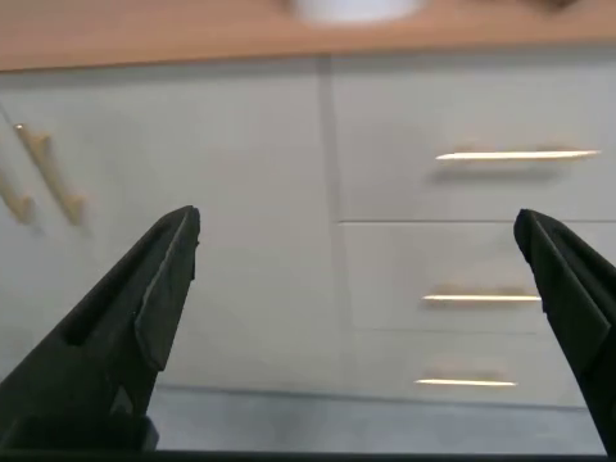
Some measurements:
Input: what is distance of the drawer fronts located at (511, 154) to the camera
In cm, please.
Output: About 47.1 centimetres
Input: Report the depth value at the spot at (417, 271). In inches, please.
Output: About 23.7 inches
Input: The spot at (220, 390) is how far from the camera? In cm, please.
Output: About 98.4 centimetres
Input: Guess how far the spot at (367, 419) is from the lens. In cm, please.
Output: About 89.2 centimetres
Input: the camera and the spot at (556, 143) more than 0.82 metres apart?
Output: No
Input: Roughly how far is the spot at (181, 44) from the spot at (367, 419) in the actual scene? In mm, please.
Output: About 791 millimetres
